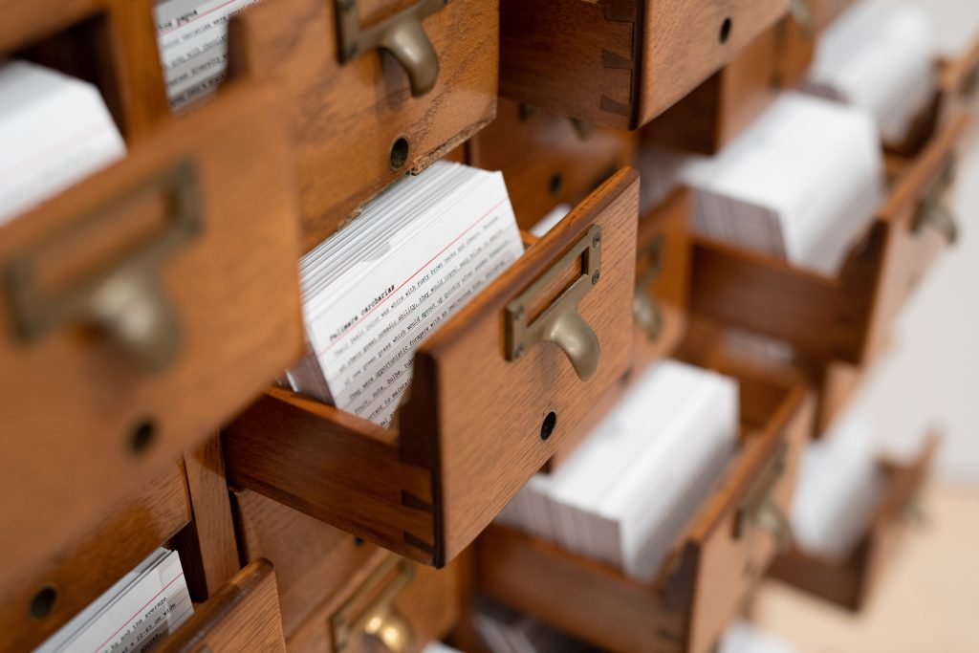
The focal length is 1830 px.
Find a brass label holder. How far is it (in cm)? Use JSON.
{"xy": [116, 282], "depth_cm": 71.4}
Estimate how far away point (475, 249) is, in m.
1.005
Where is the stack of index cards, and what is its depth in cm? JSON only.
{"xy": [399, 283], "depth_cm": 96.6}
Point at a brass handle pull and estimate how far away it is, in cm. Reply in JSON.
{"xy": [561, 310], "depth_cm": 93.8}
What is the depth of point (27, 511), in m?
0.741
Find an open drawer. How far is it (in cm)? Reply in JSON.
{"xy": [464, 397], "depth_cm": 88.0}
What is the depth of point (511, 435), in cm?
93.8
